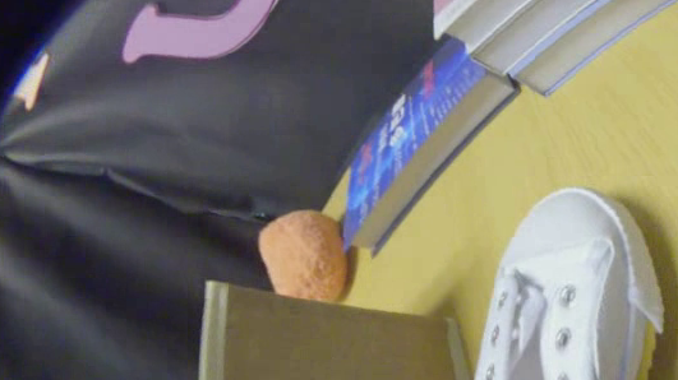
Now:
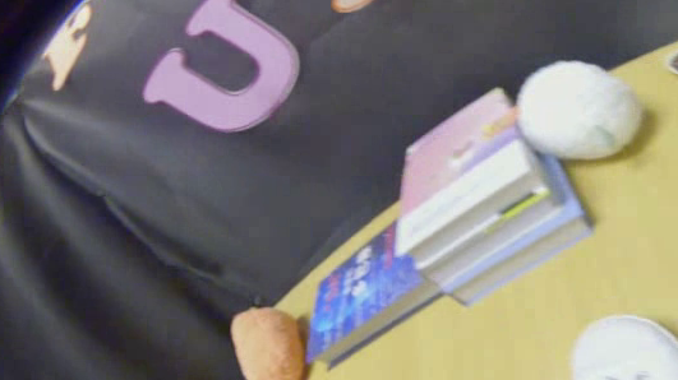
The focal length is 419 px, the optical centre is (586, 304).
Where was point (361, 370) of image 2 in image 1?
[418, 236]
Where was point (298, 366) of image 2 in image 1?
[337, 265]
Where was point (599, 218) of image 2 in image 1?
out of view
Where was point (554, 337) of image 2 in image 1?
out of view
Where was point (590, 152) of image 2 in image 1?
out of view
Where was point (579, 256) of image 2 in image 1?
out of view
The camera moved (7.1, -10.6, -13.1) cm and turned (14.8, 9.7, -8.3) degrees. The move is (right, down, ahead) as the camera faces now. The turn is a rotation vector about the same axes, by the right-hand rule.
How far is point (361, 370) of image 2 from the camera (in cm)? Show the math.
Match in image 1: (418, 236)
Lens distortion: too large to triangulate
Depth by eye ≈ 48.1 cm
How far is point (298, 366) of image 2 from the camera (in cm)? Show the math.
Match in image 1: (337, 265)
Lens distortion: too large to triangulate
Depth by eye ≈ 53.6 cm
